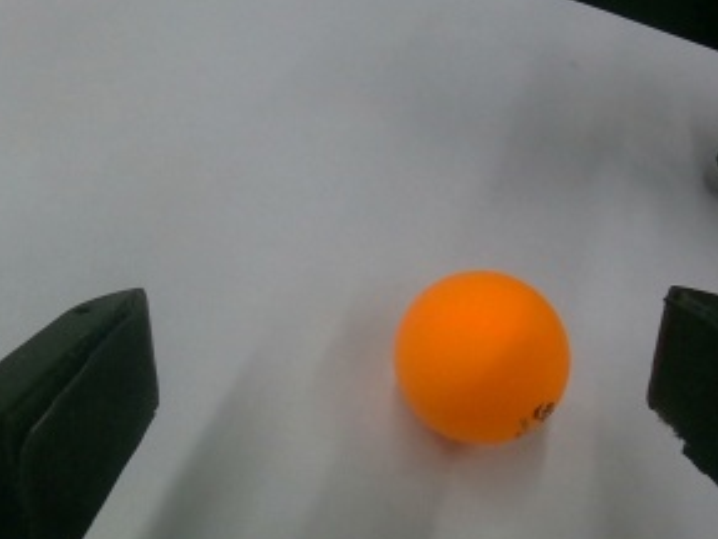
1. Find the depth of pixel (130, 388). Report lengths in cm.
7.9
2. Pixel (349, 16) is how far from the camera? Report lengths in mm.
276
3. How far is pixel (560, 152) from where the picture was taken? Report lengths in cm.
23.1
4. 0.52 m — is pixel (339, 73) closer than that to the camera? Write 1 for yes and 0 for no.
1
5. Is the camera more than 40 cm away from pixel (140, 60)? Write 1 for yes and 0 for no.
0
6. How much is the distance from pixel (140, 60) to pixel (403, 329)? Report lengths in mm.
169
